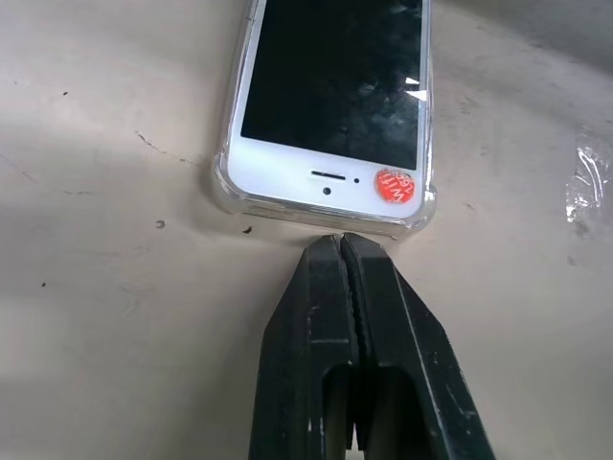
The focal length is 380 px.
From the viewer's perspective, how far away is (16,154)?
9.3cm

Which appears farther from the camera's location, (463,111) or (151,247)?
(463,111)

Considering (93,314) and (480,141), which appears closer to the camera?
(93,314)

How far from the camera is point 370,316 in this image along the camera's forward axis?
0.065 metres

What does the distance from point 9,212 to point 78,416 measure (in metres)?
0.051

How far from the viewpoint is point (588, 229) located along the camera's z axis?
128 mm

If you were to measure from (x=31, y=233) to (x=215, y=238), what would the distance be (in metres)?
0.044

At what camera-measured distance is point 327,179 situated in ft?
0.328

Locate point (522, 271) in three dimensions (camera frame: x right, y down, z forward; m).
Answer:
(0.068, 0.013, 0.118)

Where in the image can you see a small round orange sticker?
(392, 185)

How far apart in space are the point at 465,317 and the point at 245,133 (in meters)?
0.080

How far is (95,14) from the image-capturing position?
0.106 m

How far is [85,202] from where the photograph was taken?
9.4 cm

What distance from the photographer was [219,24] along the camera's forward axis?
0.373 ft

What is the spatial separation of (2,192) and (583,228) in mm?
173

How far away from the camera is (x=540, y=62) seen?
14.2cm

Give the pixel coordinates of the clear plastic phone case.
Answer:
(222, 187)

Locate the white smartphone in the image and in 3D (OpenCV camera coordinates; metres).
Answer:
(329,90), at (0.007, -0.040, 0.107)

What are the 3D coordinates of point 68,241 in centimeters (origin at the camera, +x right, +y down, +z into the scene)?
(-5.8, 0.2, 9.1)
